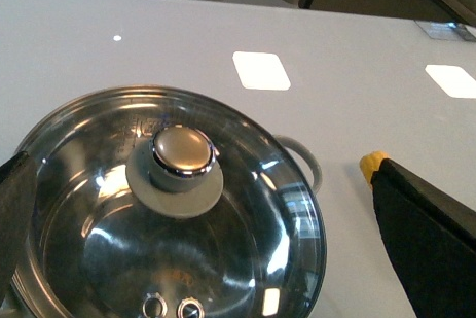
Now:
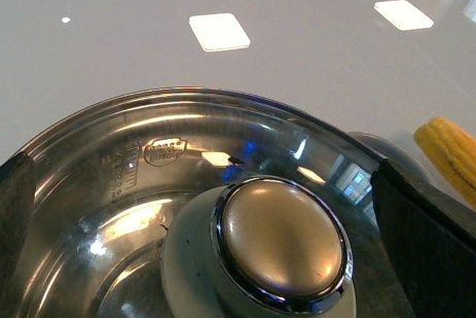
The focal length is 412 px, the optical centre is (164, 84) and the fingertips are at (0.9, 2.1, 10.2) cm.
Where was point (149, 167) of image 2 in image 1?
[143, 134]
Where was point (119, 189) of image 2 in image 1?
[123, 148]
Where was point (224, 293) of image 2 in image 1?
[152, 172]
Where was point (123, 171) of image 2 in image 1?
[126, 135]
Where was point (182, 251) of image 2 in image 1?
[138, 157]
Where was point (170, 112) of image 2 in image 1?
[161, 102]
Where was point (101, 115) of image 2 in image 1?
[116, 95]
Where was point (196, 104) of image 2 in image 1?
[181, 100]
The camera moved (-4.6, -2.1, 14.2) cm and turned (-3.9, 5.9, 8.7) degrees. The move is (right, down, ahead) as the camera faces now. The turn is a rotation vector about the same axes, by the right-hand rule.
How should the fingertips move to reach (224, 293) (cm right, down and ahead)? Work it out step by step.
Match in image 1: (152, 172)
Lens distortion: small
With the camera's turn undone = (152, 172) rotated by (3.9, -5.9, -8.7) degrees = (121, 148)
Shift in y = 148 - 293 = -145 px
Pixels from centre = 148 - 84 = 64 px
Depth = (focal length · move down - pixels from centre · move ahead) / shift = (412 · (-2.1) - 64 · 14.2) / (-145) = (-865.2 - 908.8) / (-145) = -1774 / (-145) = 12.2 cm
Right of the camera = (x - centre x) · depth / focal length = (224 - 164) · 12.2 / 412 = 1.8 cm
Down from the camera = (y - centre y) · depth / focal length = (293 - 84) · 12.2 / 412 = 6.2 cm
From the fingertips = (right, down, depth) - fingertips = (1.8, 6.2, 12.2) - (0.9, 2.1, 10.2) = (0.9, 4.1, 2.0) cm
Between the fingers? no
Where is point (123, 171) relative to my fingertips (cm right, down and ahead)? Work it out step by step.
Match in image 1: (126, 135)
Lens distortion: small
With the camera's turn undone = (126, 135) rotated by (3.9, -5.9, -8.7) degrees = (89, 116)
Shift in y = 116 - 171 = -55 px
Pixels from centre = 116 - 84 = 32 px
Depth = (focal length · move down - pixels from centre · move ahead) / shift = (412 · (-2.1) - 32 · 14.2) / (-55) = (-865.2 - 454.4) / (-55) = -1319.6 / (-55) = 24.0 cm
Right of the camera = (x - centre x) · depth / focal length = (123 - 164) · 24.0 / 412 = -2.4 cm
Down from the camera = (y - centre y) · depth / focal length = (171 - 84) · 24.0 / 412 = 5.1 cm
From the fingertips = (right, down, depth) - fingertips = (-2.4, 5.1, 24.0) - (0.9, 2.1, 10.2) = (-3.3, 3.0, 13.8) cm
Between the fingers? no
